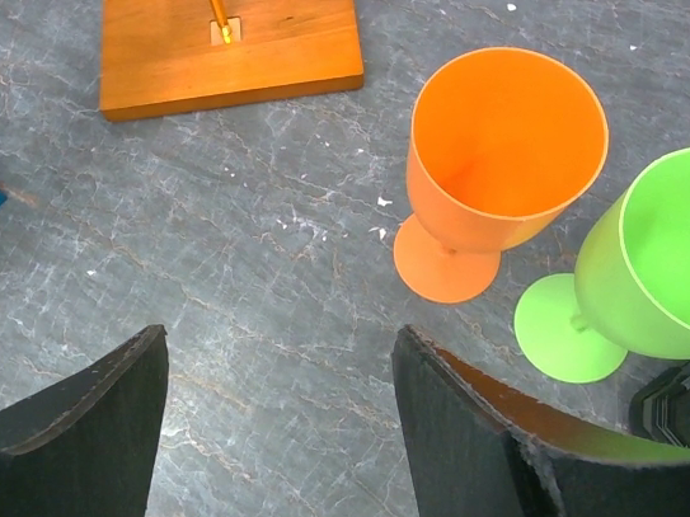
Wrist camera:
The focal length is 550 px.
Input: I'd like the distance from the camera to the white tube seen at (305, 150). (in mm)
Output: not in view
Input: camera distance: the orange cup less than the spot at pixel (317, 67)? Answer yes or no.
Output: yes
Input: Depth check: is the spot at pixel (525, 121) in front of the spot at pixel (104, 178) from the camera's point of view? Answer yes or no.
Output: yes
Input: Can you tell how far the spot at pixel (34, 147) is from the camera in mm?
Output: 435 millimeters
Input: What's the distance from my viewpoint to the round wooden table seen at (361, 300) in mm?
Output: not found
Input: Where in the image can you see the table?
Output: (169, 259)
